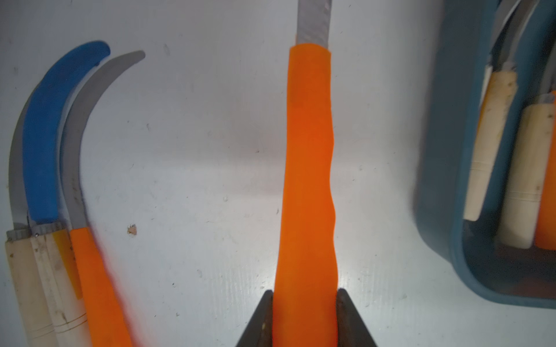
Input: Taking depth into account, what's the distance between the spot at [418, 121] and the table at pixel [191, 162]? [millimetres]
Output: 224 millimetres.
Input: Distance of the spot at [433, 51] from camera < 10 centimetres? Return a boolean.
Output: False
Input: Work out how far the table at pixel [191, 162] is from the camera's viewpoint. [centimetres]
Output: 18.7 centimetres.
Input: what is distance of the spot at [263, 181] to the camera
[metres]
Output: 0.193 metres.
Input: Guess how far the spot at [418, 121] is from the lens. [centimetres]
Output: 19.0 centimetres.
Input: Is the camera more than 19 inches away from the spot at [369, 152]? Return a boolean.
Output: False
